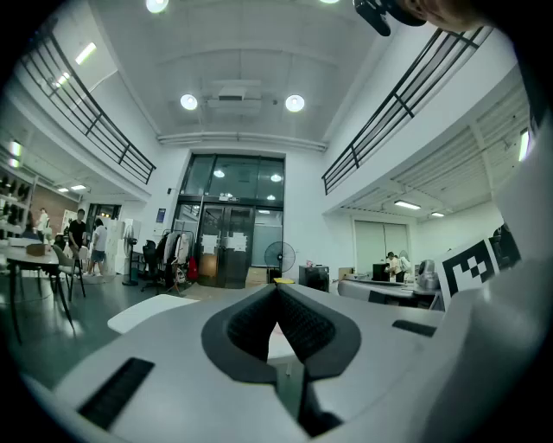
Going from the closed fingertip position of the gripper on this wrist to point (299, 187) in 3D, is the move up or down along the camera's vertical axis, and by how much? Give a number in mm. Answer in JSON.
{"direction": "up", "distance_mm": 1286}

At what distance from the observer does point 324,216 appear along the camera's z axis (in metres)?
4.55

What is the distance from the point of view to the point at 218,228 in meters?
4.26

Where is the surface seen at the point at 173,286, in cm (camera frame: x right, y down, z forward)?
(-284.9, 184.1, 287.0)

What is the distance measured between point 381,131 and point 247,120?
475.0 cm

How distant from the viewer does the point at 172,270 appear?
3.04 metres

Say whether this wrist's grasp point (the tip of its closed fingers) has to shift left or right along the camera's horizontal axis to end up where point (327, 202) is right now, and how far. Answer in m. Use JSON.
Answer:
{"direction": "right", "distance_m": 1.723}

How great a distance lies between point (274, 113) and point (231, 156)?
2451mm

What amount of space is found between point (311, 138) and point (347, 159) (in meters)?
2.23

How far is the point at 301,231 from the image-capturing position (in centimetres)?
432.4

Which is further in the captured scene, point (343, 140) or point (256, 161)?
point (256, 161)

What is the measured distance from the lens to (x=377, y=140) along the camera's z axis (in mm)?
2262

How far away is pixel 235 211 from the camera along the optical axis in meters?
4.47

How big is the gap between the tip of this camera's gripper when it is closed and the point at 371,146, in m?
3.70

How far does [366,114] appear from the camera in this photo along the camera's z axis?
2.45 meters

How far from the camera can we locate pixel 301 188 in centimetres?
469.8

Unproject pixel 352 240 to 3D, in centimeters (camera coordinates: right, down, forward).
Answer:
(288.6, 73.2, 451.6)

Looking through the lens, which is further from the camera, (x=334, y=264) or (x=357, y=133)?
(x=334, y=264)

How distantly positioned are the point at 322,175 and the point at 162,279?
660.8 cm

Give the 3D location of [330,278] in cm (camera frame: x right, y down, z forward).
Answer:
(186.7, 195.9, 406.7)

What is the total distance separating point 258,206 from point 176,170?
3.61m

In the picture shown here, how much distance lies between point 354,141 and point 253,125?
397.3 cm

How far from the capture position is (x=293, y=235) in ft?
13.96

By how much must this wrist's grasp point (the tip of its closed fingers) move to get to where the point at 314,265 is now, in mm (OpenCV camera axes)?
(1051, 1174, 3324)
